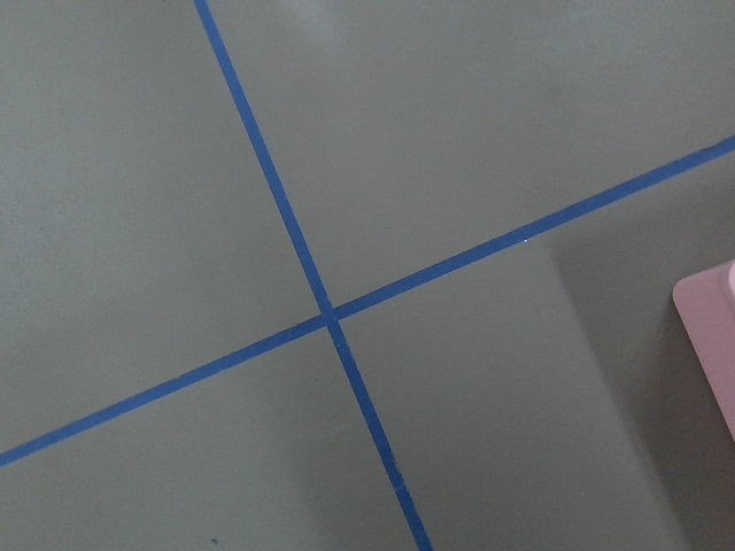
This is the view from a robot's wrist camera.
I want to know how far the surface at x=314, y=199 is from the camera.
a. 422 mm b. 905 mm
a

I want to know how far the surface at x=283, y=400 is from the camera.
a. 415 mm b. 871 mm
a

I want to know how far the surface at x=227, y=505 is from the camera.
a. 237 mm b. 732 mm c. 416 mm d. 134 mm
c

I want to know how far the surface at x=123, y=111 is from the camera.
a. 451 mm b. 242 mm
a

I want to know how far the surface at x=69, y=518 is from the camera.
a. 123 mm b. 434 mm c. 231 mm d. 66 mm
b

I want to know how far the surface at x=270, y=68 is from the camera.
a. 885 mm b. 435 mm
b

